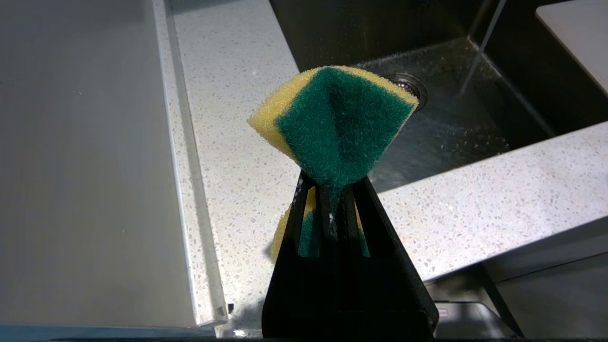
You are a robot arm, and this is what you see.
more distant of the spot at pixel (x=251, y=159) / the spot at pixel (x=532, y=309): the spot at pixel (x=532, y=309)
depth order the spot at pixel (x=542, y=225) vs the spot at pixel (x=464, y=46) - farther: the spot at pixel (x=464, y=46)
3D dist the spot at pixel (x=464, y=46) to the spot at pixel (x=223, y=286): 76.2 centimeters
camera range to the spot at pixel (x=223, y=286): 29.5 centimeters
